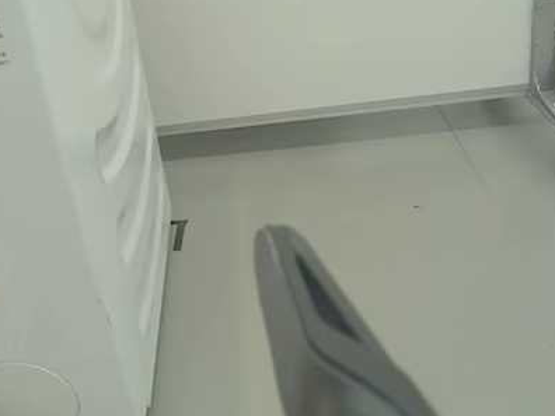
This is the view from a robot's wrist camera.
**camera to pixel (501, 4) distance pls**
104.7cm

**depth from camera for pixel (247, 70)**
107.3cm

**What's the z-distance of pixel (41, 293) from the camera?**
54.2cm

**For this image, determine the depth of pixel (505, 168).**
105.2cm

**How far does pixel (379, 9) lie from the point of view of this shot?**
103.5cm

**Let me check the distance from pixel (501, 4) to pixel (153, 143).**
52.1cm

